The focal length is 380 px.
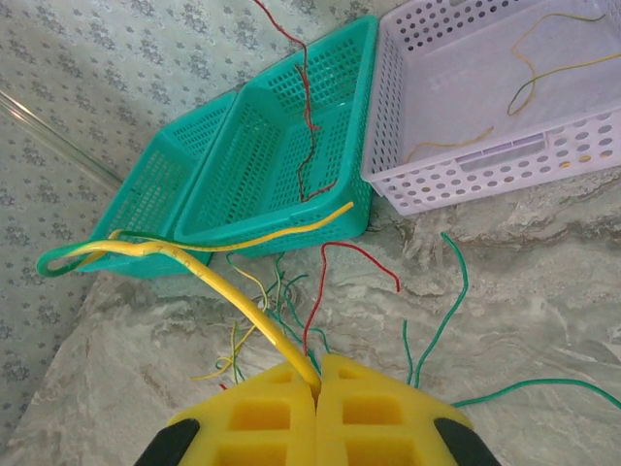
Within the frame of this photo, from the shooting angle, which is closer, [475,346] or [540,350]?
[540,350]

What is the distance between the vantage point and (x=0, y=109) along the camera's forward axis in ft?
2.600

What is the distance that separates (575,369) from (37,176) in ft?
3.275

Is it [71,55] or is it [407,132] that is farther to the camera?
[71,55]

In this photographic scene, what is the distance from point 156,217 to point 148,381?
1.133ft

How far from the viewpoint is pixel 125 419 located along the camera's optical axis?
50.4cm

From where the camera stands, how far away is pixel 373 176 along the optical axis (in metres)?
0.370

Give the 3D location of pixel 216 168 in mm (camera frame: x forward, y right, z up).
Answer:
(562, -141, 97)

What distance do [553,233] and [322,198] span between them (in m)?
0.204

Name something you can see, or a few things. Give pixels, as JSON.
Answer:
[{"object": "yellow cable", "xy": [210, 277]}]

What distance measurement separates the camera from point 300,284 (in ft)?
1.518

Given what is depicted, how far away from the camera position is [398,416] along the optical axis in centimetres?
6.7

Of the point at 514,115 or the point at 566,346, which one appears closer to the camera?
the point at 566,346

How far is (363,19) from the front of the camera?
0.533 metres

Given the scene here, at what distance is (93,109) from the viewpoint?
802 millimetres

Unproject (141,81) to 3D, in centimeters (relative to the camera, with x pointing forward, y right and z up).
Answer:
(72.7, -33.0, 29.5)

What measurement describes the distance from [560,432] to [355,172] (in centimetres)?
27.3

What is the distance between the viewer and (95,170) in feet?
3.042
